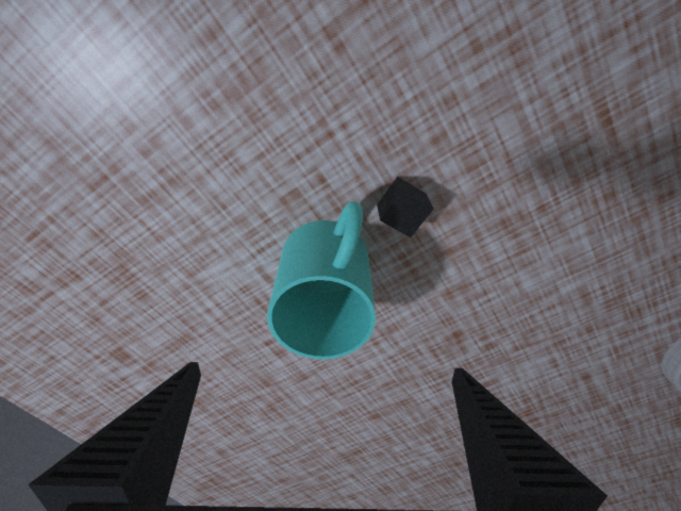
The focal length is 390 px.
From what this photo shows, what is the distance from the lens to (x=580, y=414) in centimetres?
44.3

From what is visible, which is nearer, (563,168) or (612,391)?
(563,168)

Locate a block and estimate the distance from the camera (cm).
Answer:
[404,207], 27.8 cm

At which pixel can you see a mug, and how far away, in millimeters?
[324, 303], 336 millimeters

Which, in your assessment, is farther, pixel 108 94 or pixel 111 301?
pixel 111 301

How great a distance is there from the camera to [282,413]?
44.1 cm

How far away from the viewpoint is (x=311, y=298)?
1.110ft

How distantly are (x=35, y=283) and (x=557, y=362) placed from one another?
19.76 inches

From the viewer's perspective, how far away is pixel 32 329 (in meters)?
0.374

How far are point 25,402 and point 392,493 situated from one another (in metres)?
0.458

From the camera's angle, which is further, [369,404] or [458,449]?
[458,449]

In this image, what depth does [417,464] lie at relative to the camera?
0.494 m

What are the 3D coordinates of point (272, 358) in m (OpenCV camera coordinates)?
(-0.068, 0.104, 0.395)

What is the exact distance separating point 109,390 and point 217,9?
1.271 ft

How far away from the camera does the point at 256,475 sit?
50.6 centimetres

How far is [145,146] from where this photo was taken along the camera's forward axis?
0.928ft

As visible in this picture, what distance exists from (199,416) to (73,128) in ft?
1.055

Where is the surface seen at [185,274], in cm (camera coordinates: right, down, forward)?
(-13.5, 1.6, 34.1)

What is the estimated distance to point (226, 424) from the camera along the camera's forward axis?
45.1cm
